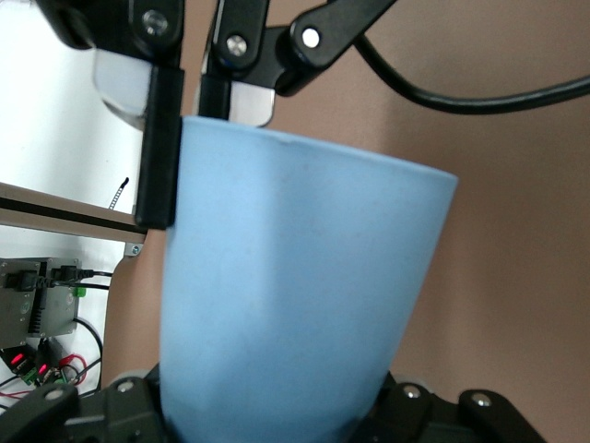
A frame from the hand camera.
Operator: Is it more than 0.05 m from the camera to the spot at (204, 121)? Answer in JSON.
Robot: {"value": true}
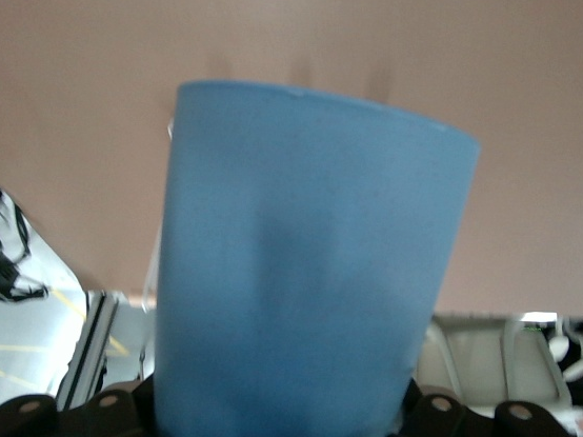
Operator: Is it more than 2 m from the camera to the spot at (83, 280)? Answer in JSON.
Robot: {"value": false}
